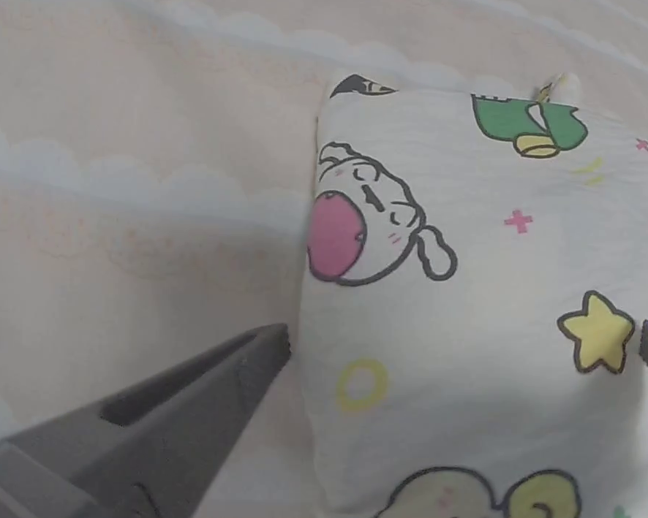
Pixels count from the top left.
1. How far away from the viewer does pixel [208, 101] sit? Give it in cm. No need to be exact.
13
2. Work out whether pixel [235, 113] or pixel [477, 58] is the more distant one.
pixel [477, 58]
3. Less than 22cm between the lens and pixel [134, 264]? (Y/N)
Y
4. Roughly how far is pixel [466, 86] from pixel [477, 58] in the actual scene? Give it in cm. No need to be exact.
2
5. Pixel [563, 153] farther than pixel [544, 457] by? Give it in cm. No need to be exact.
3
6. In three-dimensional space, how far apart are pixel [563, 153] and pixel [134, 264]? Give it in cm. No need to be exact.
14
